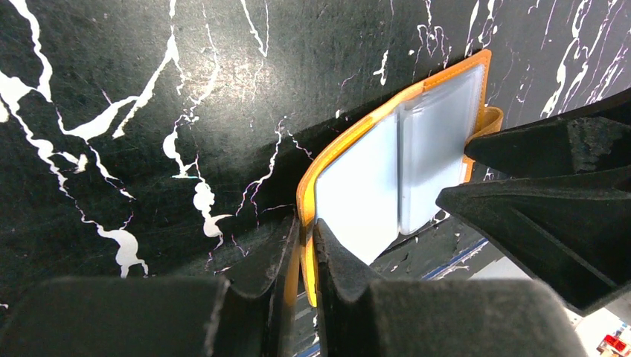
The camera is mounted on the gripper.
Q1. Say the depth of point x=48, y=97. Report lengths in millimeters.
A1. approx. 88 millimeters

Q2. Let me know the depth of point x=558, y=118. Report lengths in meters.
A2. approx. 0.17 meters

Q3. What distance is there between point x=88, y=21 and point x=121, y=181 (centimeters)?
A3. approx. 5 centimeters

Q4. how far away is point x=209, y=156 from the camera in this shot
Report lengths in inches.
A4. approx. 5 inches

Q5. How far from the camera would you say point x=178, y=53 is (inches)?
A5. approx. 4 inches

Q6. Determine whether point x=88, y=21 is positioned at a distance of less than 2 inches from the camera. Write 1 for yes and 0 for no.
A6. 0

